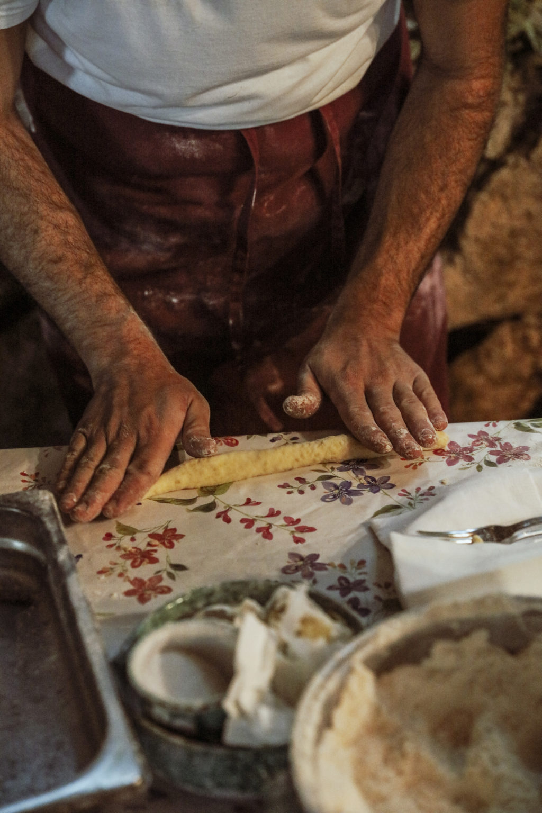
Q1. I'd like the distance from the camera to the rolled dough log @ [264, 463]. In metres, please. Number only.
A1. 1.109

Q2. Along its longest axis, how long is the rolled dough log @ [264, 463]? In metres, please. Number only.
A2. 0.316

